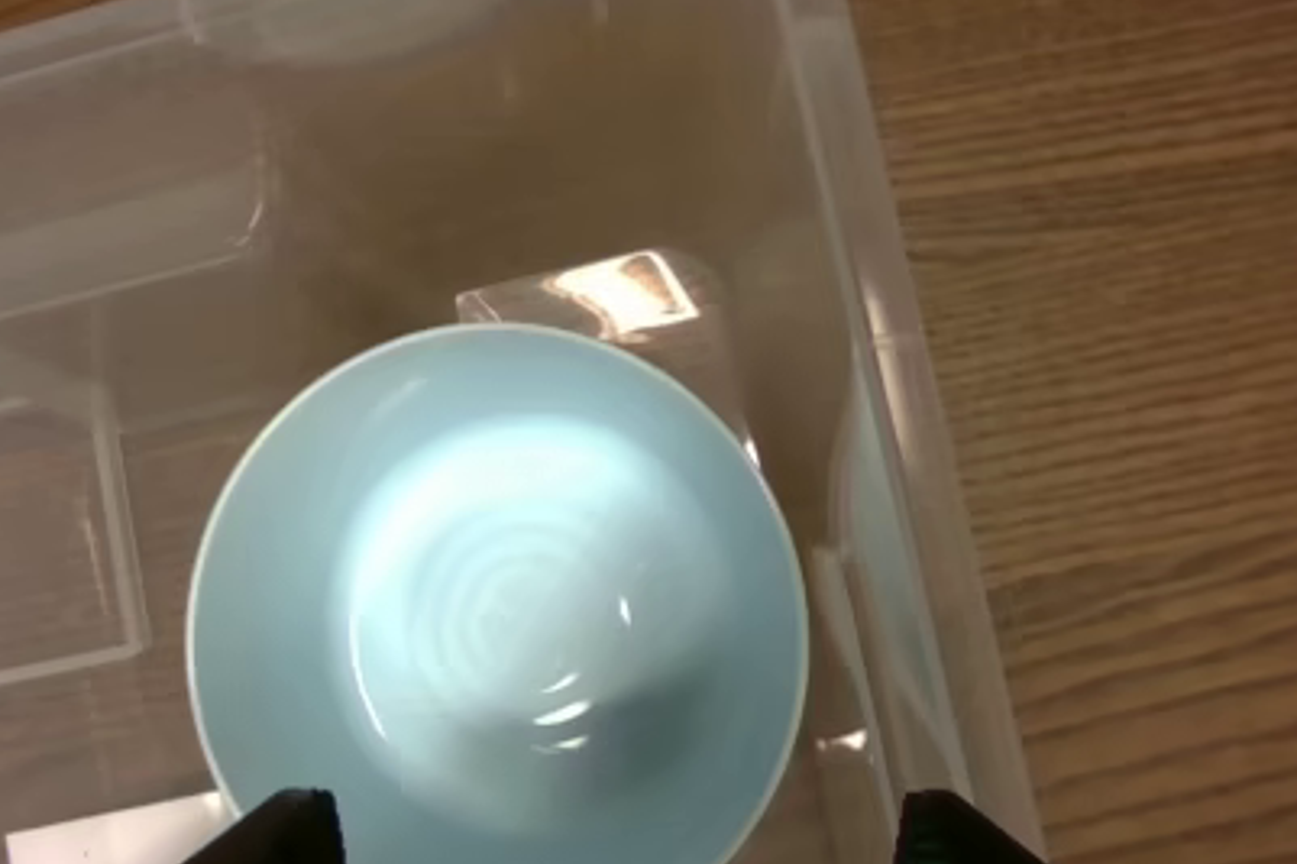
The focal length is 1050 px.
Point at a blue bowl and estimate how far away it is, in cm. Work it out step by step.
Pixel: (502, 619)
Edges: (282, 412), (719, 862)
Apparent size = √((719 - 282)² + (862 - 412)²) = 627 px
True size ≈ 12.6 cm
Distance = focal length × true size / apparent size = 1050 × 12.6 / 627 = 21.1 cm
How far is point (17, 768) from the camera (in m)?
0.285
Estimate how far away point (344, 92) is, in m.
0.165
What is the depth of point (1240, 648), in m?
0.250
